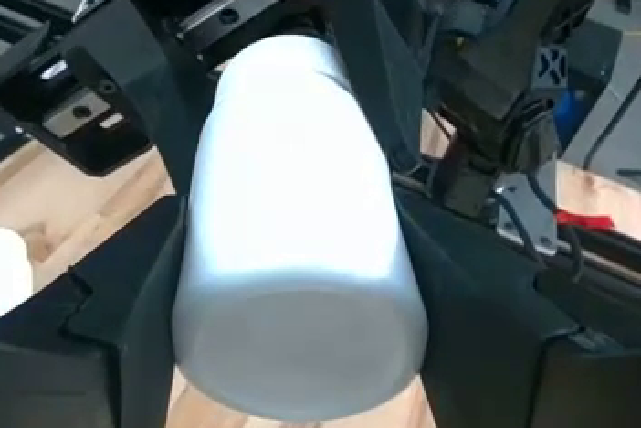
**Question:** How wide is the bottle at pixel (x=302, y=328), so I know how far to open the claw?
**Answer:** roughly 3 cm

